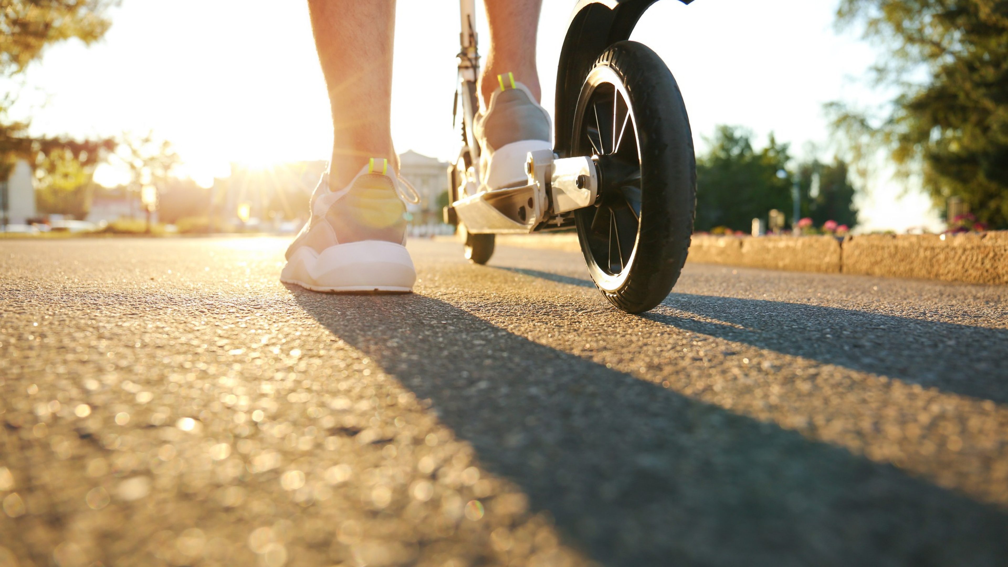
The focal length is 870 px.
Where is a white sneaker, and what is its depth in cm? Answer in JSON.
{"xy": [355, 236], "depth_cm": 80.3}
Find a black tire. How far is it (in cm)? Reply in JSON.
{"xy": [635, 177], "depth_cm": 71.3}
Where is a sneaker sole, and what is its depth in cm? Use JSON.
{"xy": [353, 268], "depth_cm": 78.4}
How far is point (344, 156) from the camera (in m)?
0.820
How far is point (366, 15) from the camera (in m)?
0.788
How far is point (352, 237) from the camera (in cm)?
80.3
